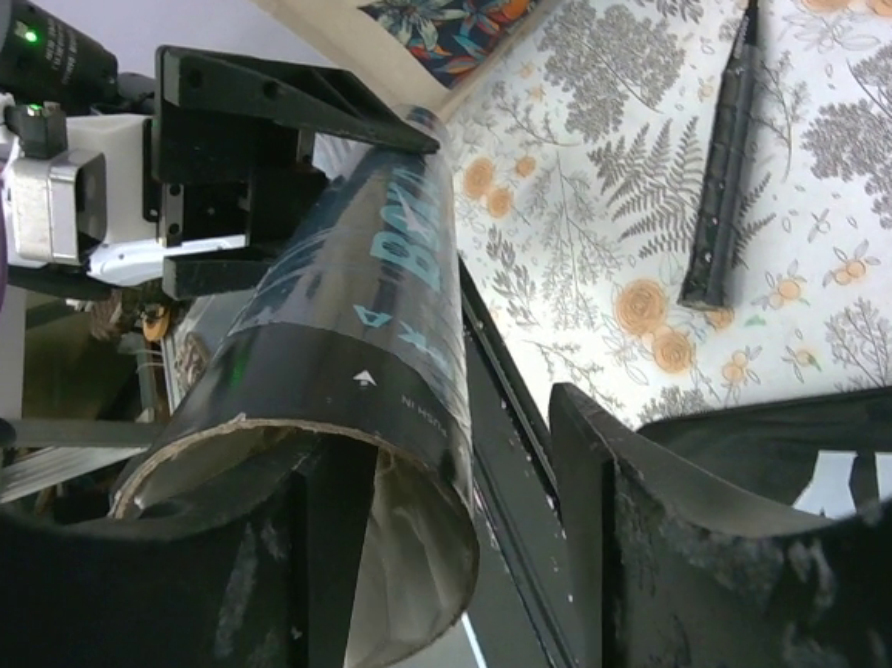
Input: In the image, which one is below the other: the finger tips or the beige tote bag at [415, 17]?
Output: the finger tips
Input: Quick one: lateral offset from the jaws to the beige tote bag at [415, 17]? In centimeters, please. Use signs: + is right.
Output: -4.0
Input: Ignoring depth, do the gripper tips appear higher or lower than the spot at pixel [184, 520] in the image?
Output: higher
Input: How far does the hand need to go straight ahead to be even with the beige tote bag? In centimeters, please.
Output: 43.5
